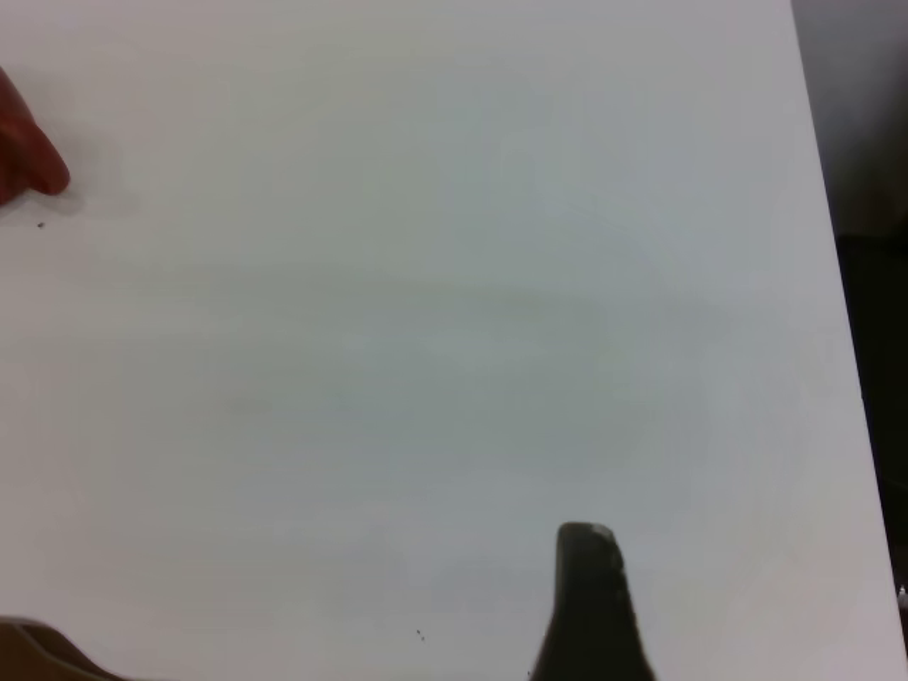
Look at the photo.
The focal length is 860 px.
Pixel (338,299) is 0.0 cm above the table.
